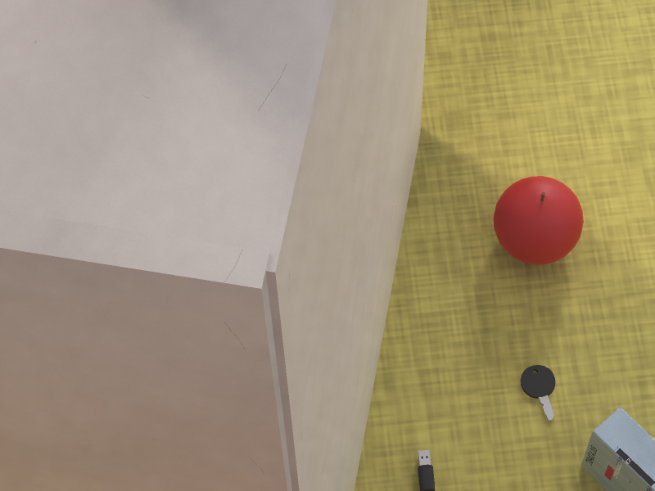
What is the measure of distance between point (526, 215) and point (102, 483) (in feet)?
1.675

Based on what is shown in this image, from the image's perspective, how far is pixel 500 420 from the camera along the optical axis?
1216mm

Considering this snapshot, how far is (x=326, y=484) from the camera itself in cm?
94.2

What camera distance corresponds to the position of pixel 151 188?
60.2cm

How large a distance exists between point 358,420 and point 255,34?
1.746 ft

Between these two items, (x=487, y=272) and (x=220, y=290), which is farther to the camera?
(x=487, y=272)

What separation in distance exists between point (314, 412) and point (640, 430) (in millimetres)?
399

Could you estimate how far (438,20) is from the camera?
54.60 inches

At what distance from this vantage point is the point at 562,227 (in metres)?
1.228

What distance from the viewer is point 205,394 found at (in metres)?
0.682

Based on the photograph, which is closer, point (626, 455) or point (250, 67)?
point (250, 67)

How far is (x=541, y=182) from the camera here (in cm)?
124.2

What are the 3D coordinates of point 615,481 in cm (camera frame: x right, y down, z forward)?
(20.5, 16.8, 116.2)

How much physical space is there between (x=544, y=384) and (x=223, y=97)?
65.8cm

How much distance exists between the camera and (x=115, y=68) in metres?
0.627

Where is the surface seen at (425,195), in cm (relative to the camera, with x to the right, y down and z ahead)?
(7.8, -4.0, 130.7)

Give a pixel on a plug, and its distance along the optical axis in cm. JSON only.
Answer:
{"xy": [426, 471], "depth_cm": 118.7}

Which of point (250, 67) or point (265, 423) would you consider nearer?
point (250, 67)
